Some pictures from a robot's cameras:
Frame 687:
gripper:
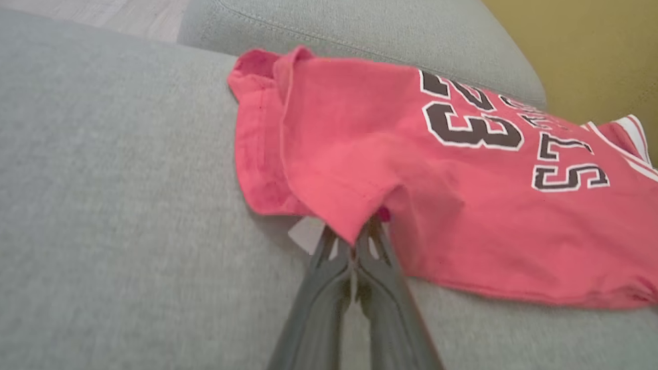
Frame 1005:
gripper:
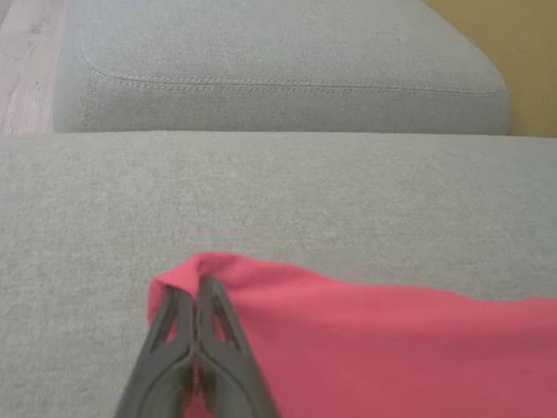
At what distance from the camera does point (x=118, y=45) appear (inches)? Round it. 17
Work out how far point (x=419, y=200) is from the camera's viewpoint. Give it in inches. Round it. 11
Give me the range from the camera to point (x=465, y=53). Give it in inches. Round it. 24
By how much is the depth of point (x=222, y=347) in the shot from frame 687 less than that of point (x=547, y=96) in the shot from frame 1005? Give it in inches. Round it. 19
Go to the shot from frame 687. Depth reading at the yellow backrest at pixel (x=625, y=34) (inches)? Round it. 18
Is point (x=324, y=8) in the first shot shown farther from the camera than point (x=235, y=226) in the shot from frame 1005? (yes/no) yes
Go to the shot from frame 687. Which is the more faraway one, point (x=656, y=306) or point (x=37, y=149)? point (x=656, y=306)
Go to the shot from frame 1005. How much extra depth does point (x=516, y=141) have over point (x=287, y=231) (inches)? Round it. 6
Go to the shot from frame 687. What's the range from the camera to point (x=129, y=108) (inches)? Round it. 7
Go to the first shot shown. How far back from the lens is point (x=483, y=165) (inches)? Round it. 9
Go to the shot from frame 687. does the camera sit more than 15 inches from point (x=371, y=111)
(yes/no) no
